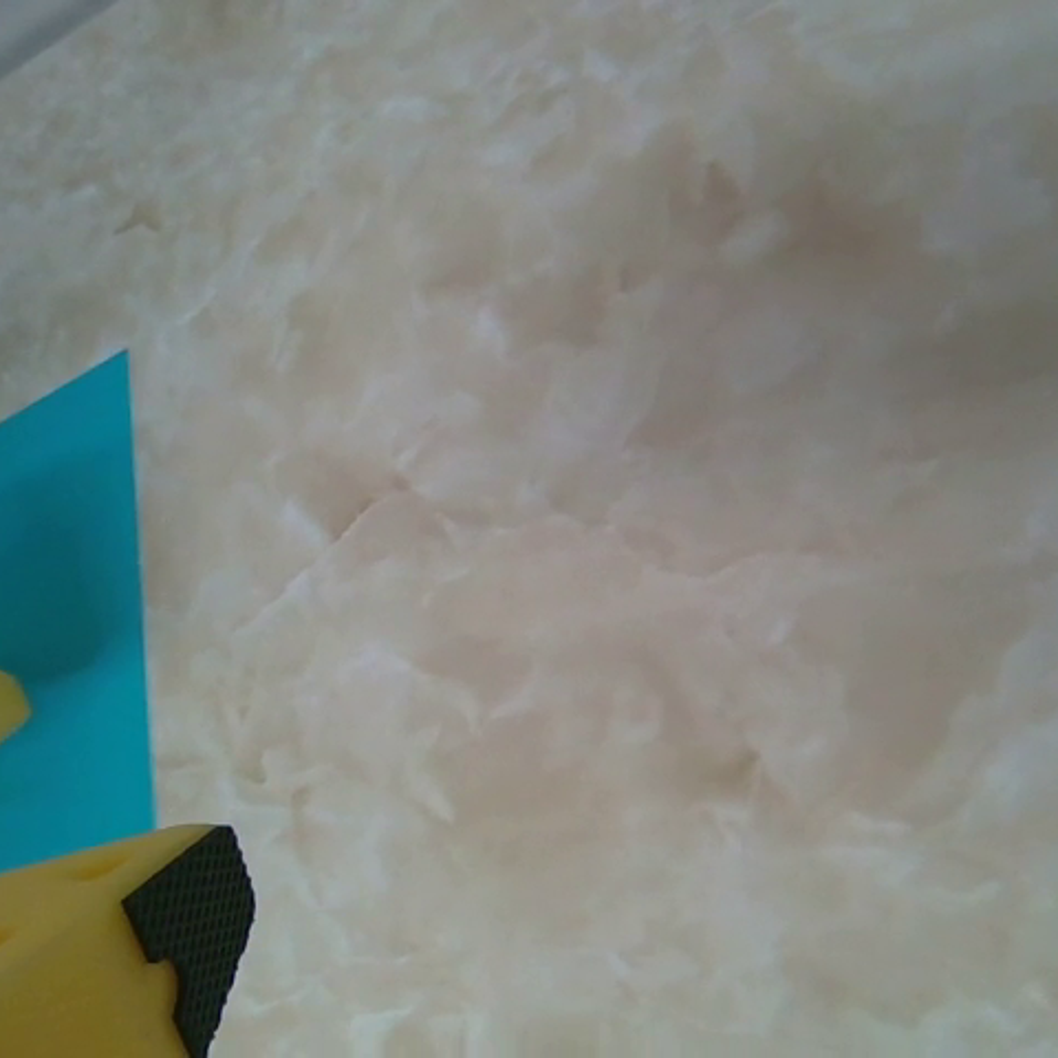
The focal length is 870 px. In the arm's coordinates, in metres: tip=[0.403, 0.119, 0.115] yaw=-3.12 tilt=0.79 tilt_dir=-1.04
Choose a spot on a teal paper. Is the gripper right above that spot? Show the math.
Teal paper: at (49, 607)
Where the gripper would land: (875, 797)
Error right in the picture: about -0.297 m
Error up in the picture: about 0.059 m
Picture right, in the arm's axes = (cos(yaw), sin(yaw)) = (cos(-3.12), sin(-3.12)) = (-1.000, -0.022)
Picture up, in the arm's axes = (-sin(yaw), cos(yaw)) = (0.022, -1.000)
Move = error right * picture right + error up * picture up = -0.297 * (-1.000, -0.022) + 0.059 * (0.022, -1.000) = (0.298, -0.052) m
Goal = tip + move = (0.403, 0.119) + (0.298, -0.052) = (0.701, 0.067) m
Distance to move = sqrt(0.298^2 + (-0.052)^2) = 0.303 m
Lined up (within 0.02 m)? 0.303 >= 0.02, so no
